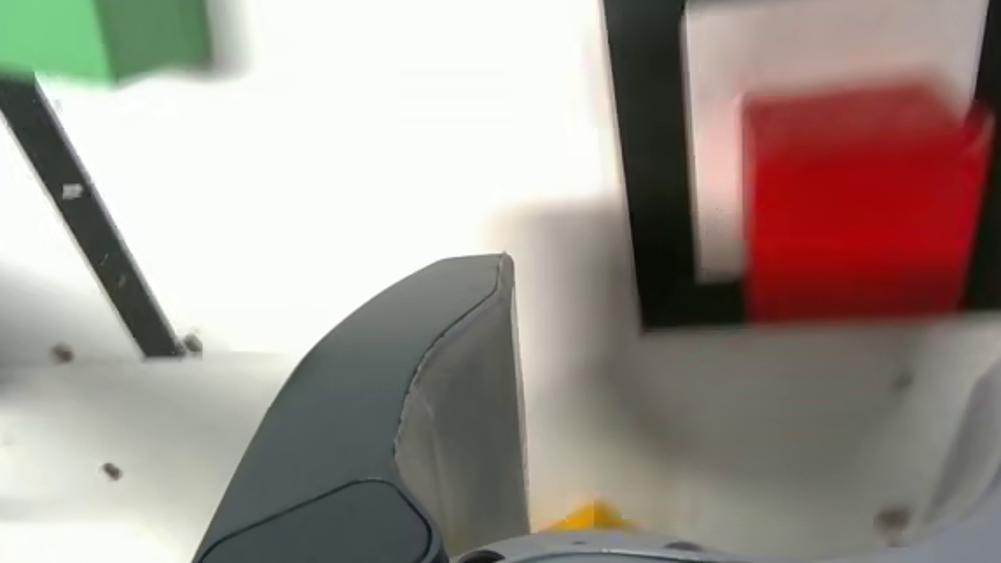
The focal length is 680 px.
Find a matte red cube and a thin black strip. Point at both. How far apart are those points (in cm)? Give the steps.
Matte red cube: pixel (862, 179), depth: about 13.0 cm
Thin black strip: pixel (18, 100), depth: about 20.9 cm
Offset across the image: about 22.3 cm
Depth offset = 20.9 - 13.0 = 7.9 cm
Distance = sqrt(offset across the image^2 + depth offset^2) = sqrt(22.3^2 + 7.9^2) = 23.7 cm
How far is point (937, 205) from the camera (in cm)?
12.9
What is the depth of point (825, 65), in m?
0.15
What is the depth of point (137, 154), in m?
0.21
